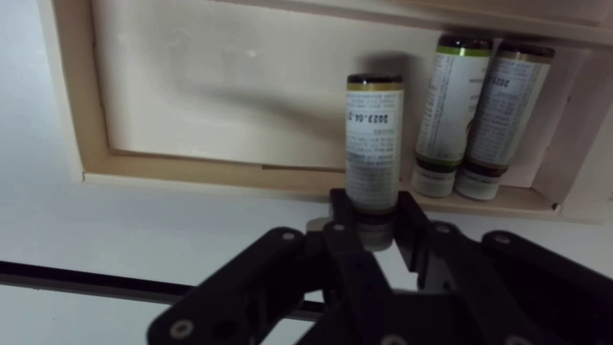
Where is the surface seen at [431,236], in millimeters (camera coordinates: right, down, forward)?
(44, 22, 125)

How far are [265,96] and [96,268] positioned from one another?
0.155 m

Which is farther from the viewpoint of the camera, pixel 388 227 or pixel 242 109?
pixel 242 109

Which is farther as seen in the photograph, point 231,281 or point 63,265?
point 63,265

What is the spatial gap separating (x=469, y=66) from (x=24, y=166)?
230 millimetres

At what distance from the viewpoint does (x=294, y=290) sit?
0.395 feet

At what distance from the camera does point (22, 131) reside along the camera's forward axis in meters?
0.181

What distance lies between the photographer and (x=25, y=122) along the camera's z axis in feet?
0.587

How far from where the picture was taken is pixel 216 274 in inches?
3.94

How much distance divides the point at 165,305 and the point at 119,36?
0.171 metres

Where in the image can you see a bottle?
(374, 143)

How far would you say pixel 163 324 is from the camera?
8.2cm

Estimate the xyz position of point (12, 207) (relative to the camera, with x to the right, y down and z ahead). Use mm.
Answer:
(-167, 19, 199)

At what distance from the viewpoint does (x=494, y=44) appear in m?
0.165

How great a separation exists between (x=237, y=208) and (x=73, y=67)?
10.6cm

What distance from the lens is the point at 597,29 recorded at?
6.11 inches

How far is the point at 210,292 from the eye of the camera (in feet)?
0.303

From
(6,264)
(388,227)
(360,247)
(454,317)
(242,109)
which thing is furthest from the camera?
(6,264)
